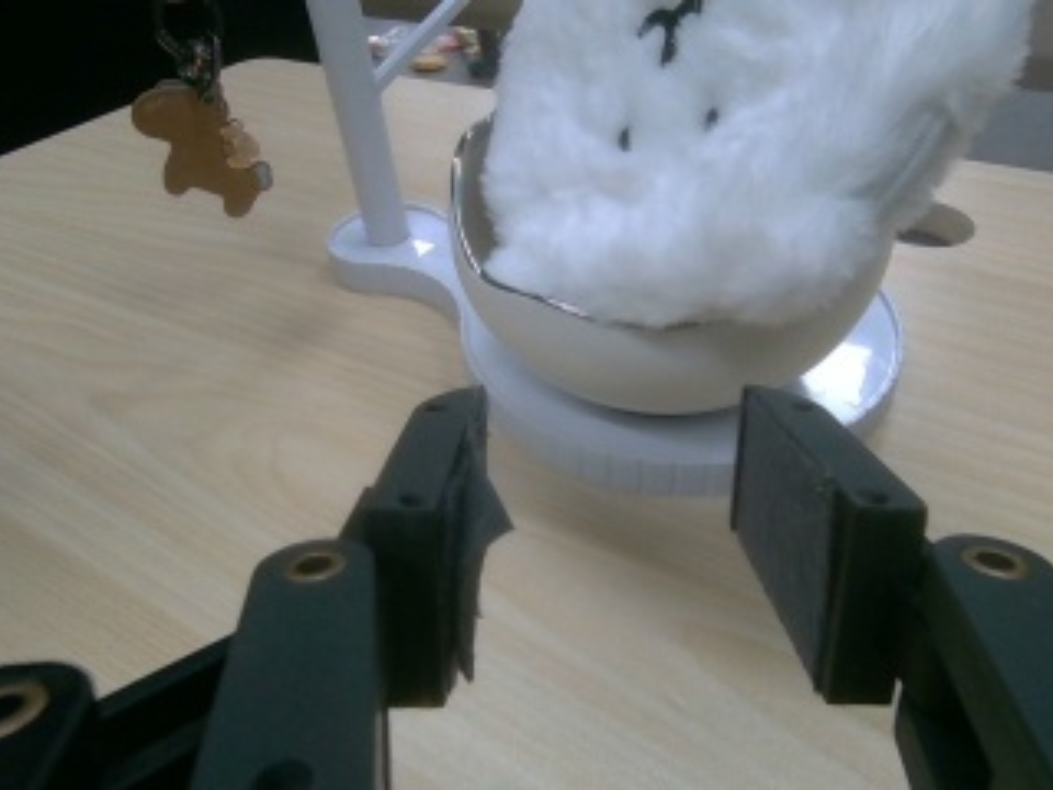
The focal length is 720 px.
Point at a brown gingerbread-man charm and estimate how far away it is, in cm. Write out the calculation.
Position in the image: (218, 166)
Edges: (167, 168), (242, 126)
Apparent span = √((242 − 167)² + (168 − 126)²) = 86 px
Physical span ≈ 3.2 cm
Distance from the camera = focal length × physical span / apparent span = 720 × 3.2 / 86 = 26.8 cm
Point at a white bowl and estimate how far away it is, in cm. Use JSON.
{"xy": [679, 370], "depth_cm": 18.9}
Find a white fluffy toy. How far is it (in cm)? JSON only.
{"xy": [732, 136], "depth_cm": 16.4}
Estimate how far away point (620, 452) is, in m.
0.228
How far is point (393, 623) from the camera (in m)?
0.075
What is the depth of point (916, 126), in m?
0.135
